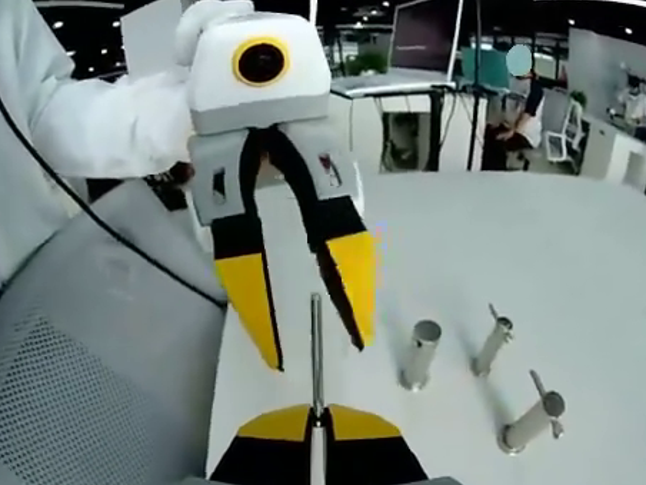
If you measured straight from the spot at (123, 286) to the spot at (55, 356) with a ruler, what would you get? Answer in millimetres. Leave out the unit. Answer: 93
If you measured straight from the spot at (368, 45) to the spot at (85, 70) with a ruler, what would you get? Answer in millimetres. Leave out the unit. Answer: 4853
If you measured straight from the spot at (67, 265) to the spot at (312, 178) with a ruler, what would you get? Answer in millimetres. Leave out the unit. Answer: 203
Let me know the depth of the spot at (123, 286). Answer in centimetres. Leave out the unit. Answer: 22.4
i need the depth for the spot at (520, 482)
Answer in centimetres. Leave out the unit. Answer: 13.1
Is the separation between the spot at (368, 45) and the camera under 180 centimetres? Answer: No.
